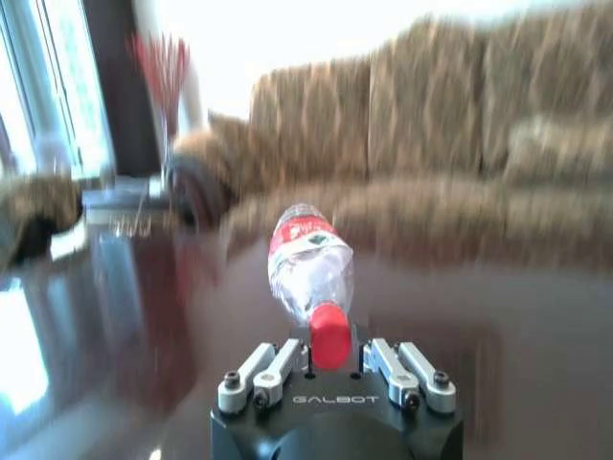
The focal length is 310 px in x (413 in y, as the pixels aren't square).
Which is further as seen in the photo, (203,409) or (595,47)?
(595,47)

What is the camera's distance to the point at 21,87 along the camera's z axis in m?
2.615

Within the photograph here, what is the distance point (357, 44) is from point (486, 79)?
762mm

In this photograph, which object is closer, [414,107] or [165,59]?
[414,107]

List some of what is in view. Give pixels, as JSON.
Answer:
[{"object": "clear bottle", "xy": [308, 264]}, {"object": "red label", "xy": [301, 234]}, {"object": "red cap", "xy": [327, 336]}]

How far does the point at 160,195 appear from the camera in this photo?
1.625 metres

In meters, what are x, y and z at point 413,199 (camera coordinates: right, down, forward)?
(0.356, -0.088, 1.064)

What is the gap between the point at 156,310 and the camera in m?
0.499

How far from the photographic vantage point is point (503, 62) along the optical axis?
1.366 meters

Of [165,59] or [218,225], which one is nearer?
[218,225]

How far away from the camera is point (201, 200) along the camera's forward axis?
4.640ft

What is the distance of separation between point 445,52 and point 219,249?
1301 mm

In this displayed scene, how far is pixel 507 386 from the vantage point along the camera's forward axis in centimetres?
26.5

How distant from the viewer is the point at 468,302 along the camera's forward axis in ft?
1.293

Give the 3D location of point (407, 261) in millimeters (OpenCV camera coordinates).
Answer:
(157, 32, 499)

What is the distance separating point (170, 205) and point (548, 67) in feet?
5.729

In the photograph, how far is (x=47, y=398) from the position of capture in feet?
1.122

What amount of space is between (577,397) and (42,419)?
49.3cm
